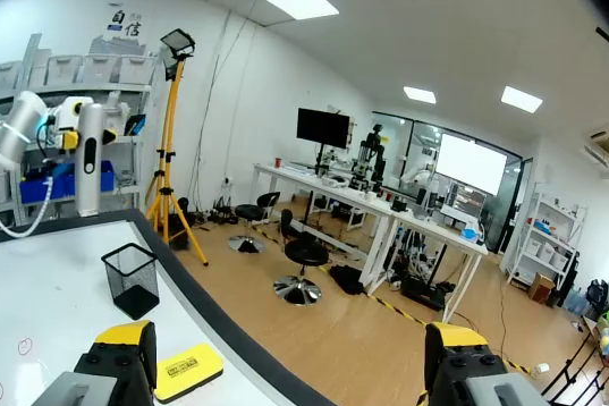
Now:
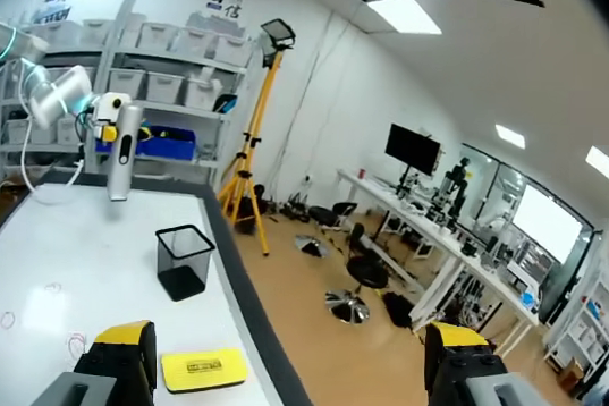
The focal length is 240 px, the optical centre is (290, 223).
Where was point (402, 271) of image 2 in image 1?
[340, 244]
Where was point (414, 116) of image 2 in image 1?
[320, 96]
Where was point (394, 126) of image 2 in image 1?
[301, 110]
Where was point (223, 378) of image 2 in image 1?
[203, 372]
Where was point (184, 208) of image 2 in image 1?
[119, 233]
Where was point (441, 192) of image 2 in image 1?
[360, 161]
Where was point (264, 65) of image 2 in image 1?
[167, 78]
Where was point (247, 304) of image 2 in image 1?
[202, 304]
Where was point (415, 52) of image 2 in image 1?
[313, 36]
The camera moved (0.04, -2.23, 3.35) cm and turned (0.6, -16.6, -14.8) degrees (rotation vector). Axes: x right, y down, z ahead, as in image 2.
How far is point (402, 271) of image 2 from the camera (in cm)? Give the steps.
Same point in image 1: (340, 244)
Lens distortion: too large to triangulate
Depth by eye ≈ 216.6 cm
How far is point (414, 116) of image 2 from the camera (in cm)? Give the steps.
Same point in image 1: (320, 96)
Lens distortion: too large to triangulate
Depth by eye ≈ 337.0 cm
